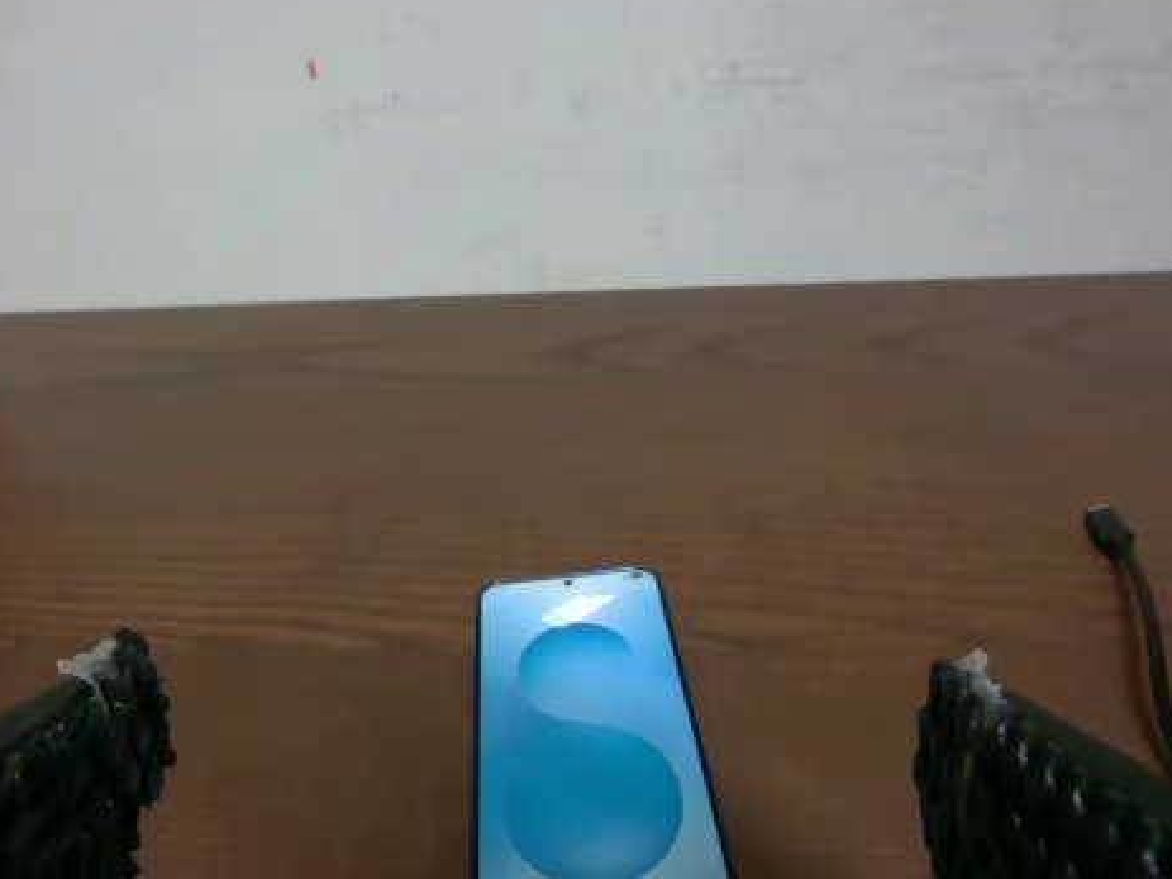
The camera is 240 mm above the tabletop.
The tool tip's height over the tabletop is 161 mm.
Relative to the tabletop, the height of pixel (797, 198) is 63 mm.
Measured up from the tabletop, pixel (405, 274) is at 18 mm.
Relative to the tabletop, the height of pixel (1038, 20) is 166 mm.
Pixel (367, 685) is 0 mm above the tabletop.
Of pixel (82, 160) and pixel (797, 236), pixel (82, 160) is higher.
